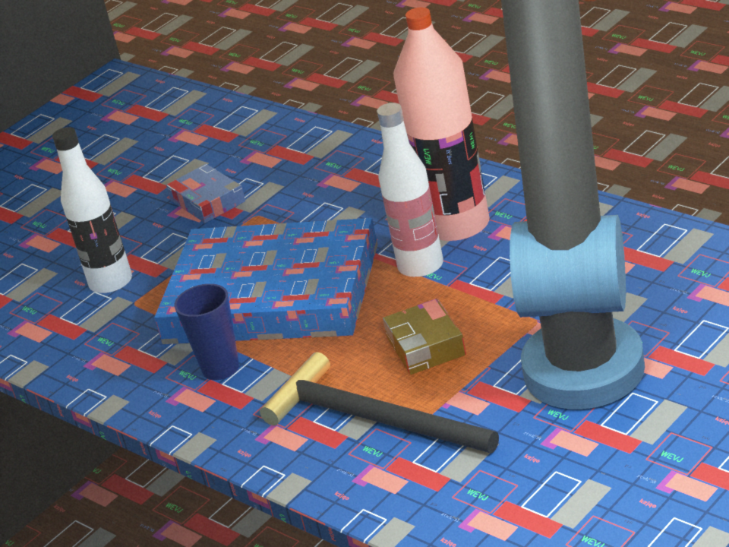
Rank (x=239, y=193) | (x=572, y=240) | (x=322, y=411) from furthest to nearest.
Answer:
(x=239, y=193)
(x=322, y=411)
(x=572, y=240)

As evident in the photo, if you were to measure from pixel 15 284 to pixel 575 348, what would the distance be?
846mm

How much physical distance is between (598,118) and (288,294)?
5.676 ft

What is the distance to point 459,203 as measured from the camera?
7.924 feet

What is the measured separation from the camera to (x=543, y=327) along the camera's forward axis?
6.958ft

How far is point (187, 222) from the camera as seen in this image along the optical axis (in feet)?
8.540

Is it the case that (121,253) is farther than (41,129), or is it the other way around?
(41,129)

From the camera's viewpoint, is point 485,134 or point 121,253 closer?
point 121,253

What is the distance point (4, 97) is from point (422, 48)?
0.870m

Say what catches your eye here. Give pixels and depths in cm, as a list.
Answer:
- bottle (441, 128): 235.0 cm

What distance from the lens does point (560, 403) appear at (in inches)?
83.41

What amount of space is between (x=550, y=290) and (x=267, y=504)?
39.7 centimetres

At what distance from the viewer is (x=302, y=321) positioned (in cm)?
231.4

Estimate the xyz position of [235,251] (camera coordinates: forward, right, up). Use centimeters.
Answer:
(243.7, -16.7, 2.8)

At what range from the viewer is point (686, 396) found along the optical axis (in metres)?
2.105

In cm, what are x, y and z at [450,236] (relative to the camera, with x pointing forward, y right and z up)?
(244.3, 11.2, 4.8)

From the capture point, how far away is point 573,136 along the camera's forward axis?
6.553 feet

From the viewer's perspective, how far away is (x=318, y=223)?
96.71 inches
